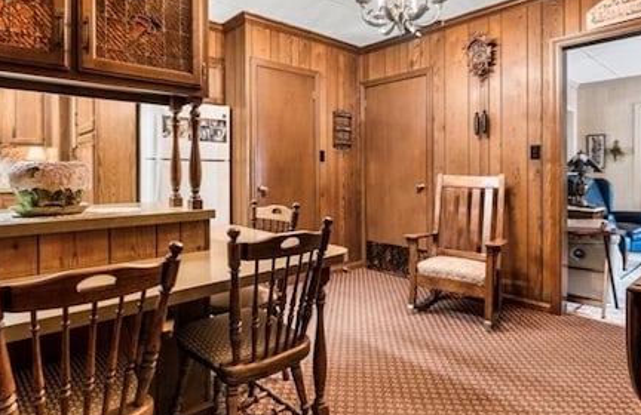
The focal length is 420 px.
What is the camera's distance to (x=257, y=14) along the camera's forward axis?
12.7 feet

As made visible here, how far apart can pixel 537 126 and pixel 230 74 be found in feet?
9.29

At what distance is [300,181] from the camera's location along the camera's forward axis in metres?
4.46

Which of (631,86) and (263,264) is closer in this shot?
(263,264)

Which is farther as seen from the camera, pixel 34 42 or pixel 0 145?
pixel 0 145

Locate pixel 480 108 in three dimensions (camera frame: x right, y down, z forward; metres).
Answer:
(1.47, -0.93, 3.95)

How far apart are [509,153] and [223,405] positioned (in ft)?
10.1

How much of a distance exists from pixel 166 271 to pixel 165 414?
109 cm

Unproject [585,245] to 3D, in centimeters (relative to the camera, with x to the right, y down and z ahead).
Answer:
(230, 31, 389)

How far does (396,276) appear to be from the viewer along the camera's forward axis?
4.71m

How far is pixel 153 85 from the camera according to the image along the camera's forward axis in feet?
5.75

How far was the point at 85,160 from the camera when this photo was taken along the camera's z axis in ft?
12.2

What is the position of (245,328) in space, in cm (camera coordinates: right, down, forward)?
(-32, 50, 180)

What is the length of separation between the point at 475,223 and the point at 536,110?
107cm

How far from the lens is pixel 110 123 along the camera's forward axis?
12.0ft

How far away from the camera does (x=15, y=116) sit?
3821 mm

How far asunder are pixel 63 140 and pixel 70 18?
2945mm

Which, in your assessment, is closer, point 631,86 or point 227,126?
point 227,126

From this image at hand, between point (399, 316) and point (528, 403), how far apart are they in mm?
1283

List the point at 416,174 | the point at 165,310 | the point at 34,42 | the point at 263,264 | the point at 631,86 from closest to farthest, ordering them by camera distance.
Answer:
the point at 165,310
the point at 34,42
the point at 263,264
the point at 416,174
the point at 631,86

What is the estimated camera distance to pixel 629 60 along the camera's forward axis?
17.7 ft

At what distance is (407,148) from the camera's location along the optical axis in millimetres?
4559

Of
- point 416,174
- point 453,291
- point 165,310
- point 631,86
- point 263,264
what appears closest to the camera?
point 165,310
